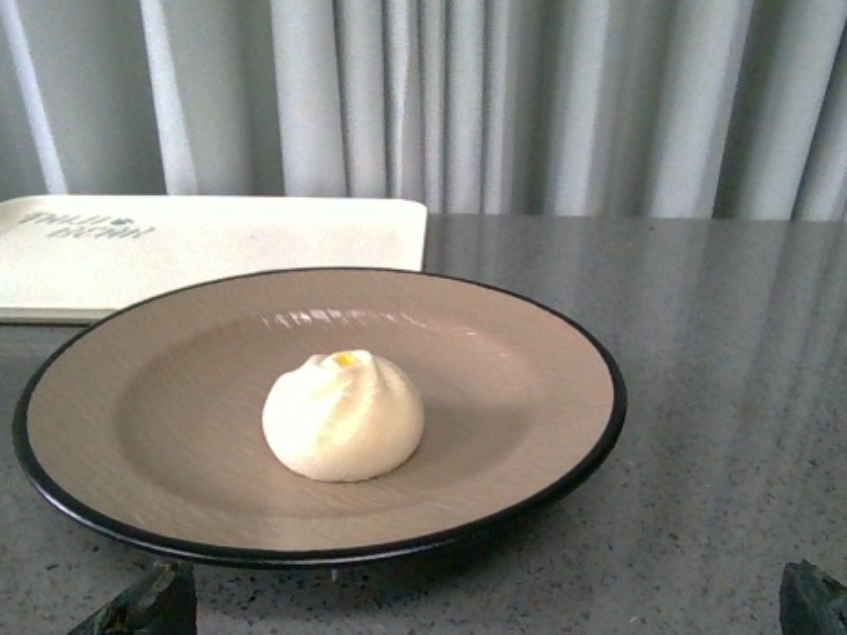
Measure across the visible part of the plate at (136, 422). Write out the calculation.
Actual span ≈ 21.0 cm
Opposite edges: (14, 427), (626, 406)
Span in the image = √((626 - 14)² + (427 - 406)²) = 612 px
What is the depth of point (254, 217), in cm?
64.5
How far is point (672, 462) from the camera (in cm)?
31.5
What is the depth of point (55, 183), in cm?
68.8
